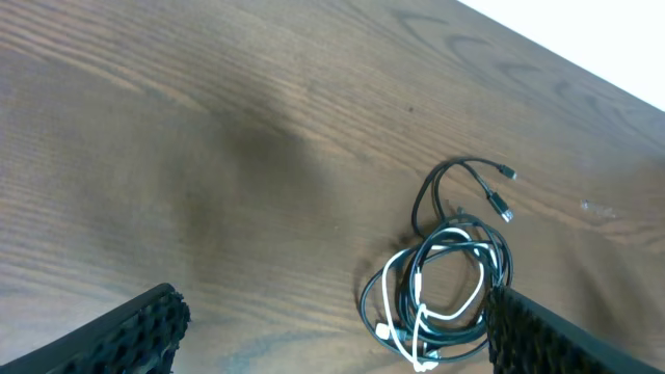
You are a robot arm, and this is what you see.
Let me know the depth of the spot near <442, 291>. Report lengths in millimeters. Answer in JSON. -> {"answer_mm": 371}
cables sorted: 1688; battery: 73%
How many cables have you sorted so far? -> I have sorted 1688 cables so far.
how much left or right till im lined up with the spot near <442, 291>
Report lengths in millimeters. Answer in JSON. Count right as positive. -> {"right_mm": 118}
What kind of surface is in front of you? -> It is a brown surface with a visible wood grain.
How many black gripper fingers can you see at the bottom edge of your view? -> There are two black gripper fingers in view.
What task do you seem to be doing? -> I seem to be reaching for the bundle of cables, perhaps to pick it up or untangle it.
